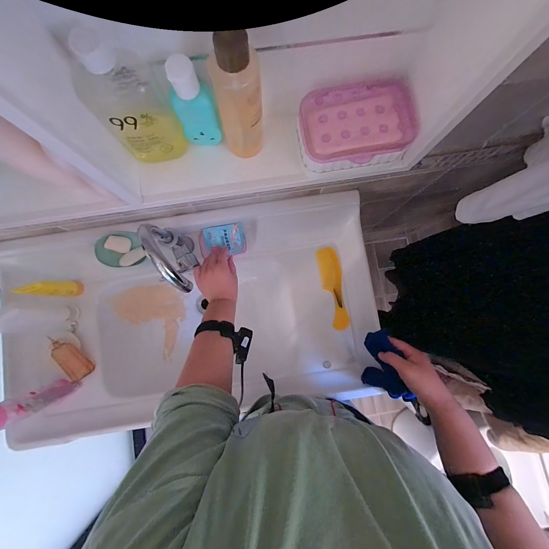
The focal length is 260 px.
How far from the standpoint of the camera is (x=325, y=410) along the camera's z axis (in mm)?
455

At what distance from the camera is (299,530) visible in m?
0.207

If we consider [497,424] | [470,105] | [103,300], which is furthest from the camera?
[103,300]

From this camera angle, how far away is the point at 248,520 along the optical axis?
0.675ft

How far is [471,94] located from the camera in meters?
0.209

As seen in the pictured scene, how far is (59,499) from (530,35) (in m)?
1.247

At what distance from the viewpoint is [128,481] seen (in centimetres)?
24.4

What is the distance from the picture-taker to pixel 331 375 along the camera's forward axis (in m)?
0.628

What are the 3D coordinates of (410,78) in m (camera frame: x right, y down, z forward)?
(0.144, -0.207, 0.272)

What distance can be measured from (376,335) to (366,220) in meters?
1.022

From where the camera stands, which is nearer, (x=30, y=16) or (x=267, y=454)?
(x=30, y=16)

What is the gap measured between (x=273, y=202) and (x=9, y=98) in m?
0.485

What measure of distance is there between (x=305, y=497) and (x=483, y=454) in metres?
0.308

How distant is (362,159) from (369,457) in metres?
0.321

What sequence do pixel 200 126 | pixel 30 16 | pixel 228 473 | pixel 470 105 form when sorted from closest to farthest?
pixel 30 16, pixel 470 105, pixel 228 473, pixel 200 126

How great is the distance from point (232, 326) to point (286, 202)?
30.8cm

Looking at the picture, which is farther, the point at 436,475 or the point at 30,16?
the point at 436,475

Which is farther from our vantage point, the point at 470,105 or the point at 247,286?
the point at 247,286

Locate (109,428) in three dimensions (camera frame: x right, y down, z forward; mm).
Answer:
(-427, 399, 668)

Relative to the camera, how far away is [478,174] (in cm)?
65.7

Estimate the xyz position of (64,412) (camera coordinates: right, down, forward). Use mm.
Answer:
(-507, 334, 622)

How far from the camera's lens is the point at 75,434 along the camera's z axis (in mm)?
636

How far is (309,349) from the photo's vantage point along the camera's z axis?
65.0 centimetres
